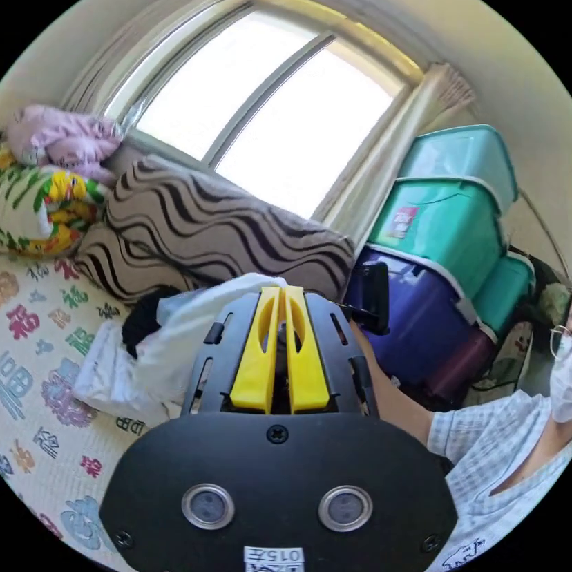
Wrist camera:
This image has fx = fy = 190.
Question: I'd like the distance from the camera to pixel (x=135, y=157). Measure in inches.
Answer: About 23 in from the camera.

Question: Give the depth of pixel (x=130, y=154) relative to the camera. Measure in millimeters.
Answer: Around 576 mm.

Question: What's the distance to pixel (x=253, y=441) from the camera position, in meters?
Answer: The depth is 0.04 m.

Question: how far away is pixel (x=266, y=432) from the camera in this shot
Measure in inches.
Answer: I'd estimate 2 in.

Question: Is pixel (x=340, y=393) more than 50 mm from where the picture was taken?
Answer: yes

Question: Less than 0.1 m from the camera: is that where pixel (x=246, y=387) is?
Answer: yes

